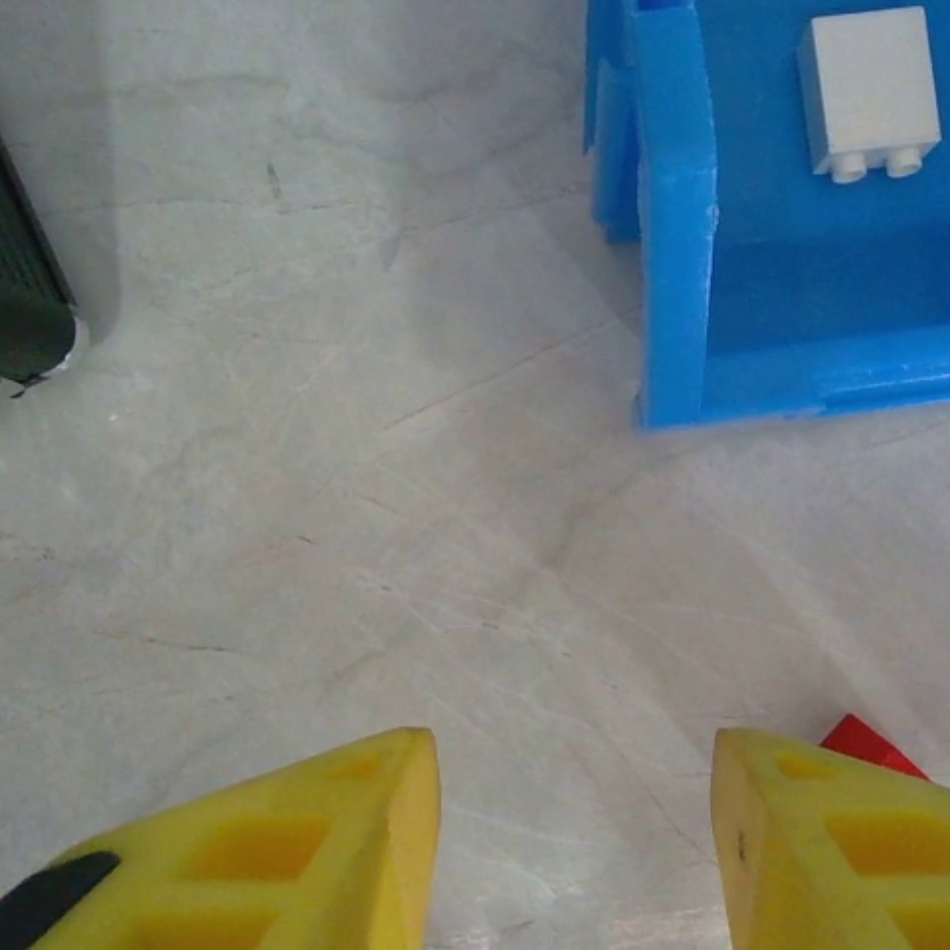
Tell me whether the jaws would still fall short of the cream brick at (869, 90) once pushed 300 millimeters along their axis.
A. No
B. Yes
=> A
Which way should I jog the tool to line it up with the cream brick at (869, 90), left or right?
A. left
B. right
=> B
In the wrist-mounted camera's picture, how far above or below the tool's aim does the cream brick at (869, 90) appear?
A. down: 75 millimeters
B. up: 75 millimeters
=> B
